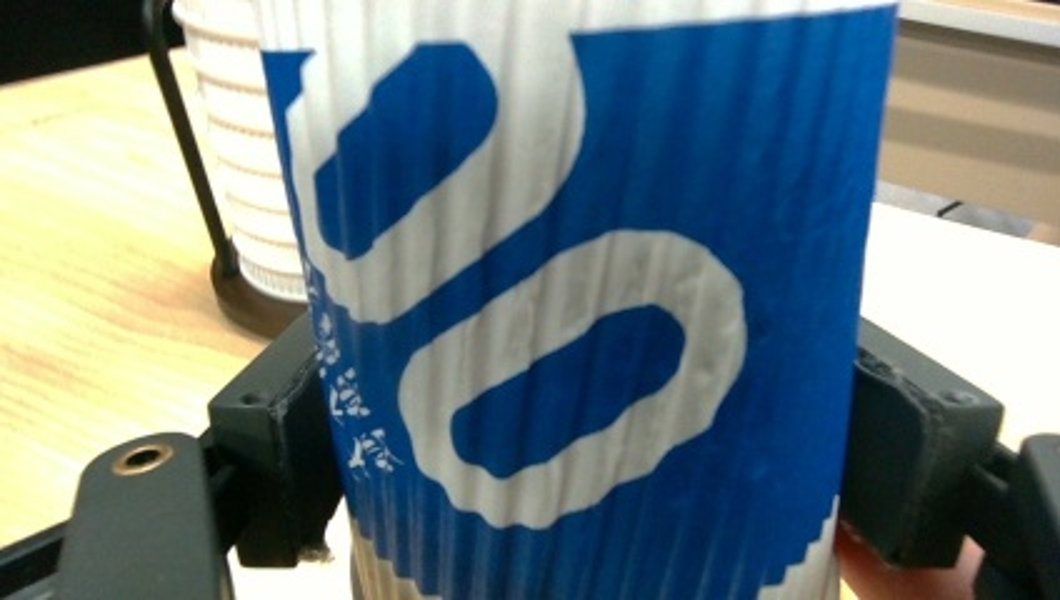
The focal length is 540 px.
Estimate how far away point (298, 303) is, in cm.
23.9
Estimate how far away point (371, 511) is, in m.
0.06
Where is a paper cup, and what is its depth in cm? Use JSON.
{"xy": [578, 168], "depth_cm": 4.2}
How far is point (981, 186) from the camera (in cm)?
128.4
